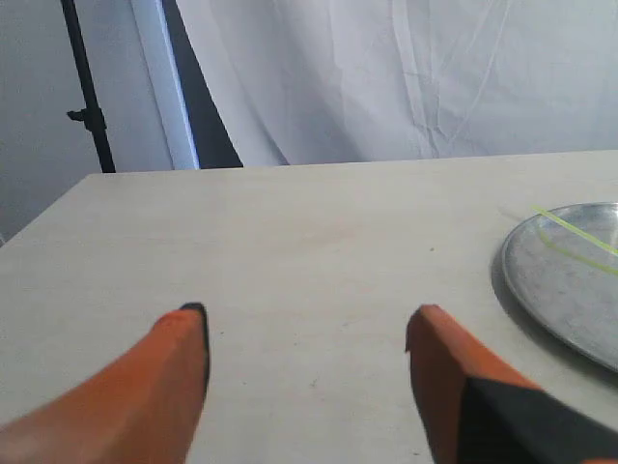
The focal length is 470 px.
Prompt: How far must I translate sideways so my jaws align with the stick located at <575, 229>, in cm? Number only. Count right as positive.
Response: +25.6

Prompt: Along the approach direction, how far must the gripper still advance to reach the plate located at <560, 291>, in cm? Number only.
Response: 24.6

Prompt: The plate located at <560, 291> is on the left or the right of the end effector?
Response: right

Prompt: How far from the camera would you say the stick located at <575, 229> is, in cm? Number only.
Response: 46.2

